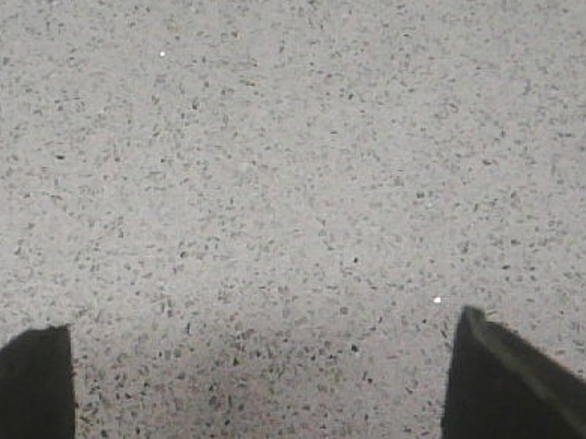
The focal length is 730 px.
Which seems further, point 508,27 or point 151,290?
point 508,27

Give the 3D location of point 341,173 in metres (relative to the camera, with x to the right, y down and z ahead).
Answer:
(0.019, -0.018, 0.285)

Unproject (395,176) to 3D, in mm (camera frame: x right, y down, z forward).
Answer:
(40, -17, 287)

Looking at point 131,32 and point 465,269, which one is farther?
point 131,32

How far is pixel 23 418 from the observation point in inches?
3.77

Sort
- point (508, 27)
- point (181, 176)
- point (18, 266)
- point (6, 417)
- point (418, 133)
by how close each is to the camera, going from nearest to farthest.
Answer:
point (6, 417), point (18, 266), point (181, 176), point (418, 133), point (508, 27)

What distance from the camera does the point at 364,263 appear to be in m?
0.27

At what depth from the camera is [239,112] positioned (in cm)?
29.1

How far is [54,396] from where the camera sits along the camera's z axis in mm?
107

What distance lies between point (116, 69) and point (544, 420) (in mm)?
242

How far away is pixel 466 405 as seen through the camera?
0.11 m

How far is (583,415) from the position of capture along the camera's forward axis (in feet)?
0.28

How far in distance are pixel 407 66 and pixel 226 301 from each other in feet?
0.42

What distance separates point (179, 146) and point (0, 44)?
3.37 inches

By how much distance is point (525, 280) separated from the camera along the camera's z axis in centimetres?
27.5

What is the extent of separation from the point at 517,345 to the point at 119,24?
0.24 m

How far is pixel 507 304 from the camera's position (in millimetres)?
270

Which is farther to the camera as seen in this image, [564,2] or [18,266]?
[564,2]

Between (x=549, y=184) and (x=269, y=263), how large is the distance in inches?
4.56

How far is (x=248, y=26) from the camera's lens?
1.015 feet

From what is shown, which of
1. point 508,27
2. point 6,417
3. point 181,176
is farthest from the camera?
point 508,27

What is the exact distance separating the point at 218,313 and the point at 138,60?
111 millimetres

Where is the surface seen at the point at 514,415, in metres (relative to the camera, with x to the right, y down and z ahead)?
(0.028, 0.025, 0.095)
